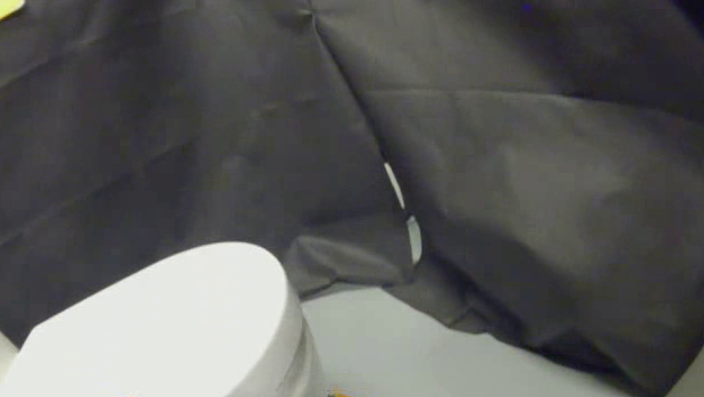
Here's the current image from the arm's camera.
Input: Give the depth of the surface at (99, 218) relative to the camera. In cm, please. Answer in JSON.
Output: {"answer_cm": 80.0}
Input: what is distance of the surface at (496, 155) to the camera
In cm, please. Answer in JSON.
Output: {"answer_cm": 64.1}
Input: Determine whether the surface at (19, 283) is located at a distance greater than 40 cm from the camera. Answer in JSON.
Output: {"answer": true}
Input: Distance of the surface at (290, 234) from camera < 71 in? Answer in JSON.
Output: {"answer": true}
